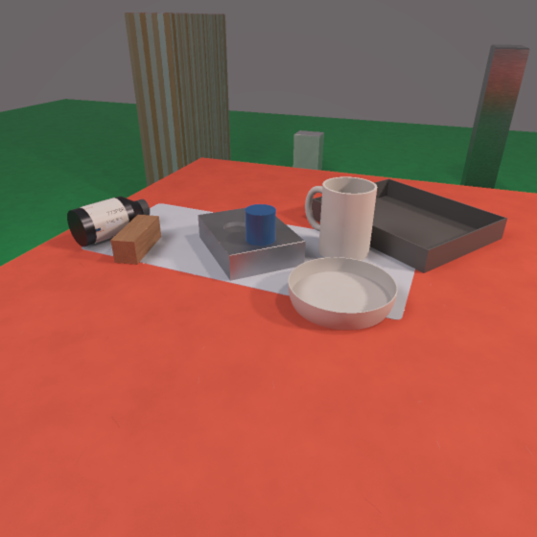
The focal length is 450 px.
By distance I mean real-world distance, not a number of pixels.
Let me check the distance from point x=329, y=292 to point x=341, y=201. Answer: Approx. 13 centimeters
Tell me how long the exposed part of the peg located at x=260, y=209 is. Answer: Approx. 4 centimeters
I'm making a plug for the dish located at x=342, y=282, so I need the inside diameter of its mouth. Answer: Approx. 13 centimeters
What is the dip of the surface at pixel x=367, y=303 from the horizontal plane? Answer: Approx. 0°
